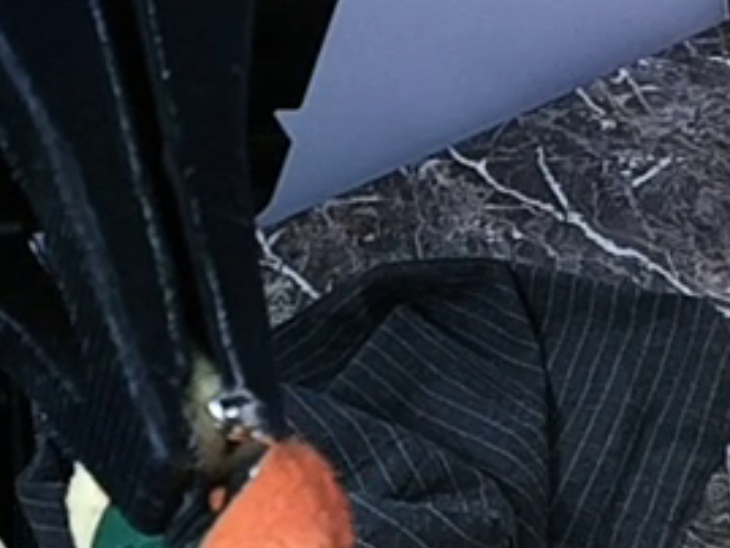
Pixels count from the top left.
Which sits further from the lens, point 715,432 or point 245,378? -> point 715,432
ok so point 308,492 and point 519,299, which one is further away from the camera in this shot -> point 519,299
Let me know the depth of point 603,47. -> ~768mm
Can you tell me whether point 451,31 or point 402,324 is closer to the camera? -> point 402,324
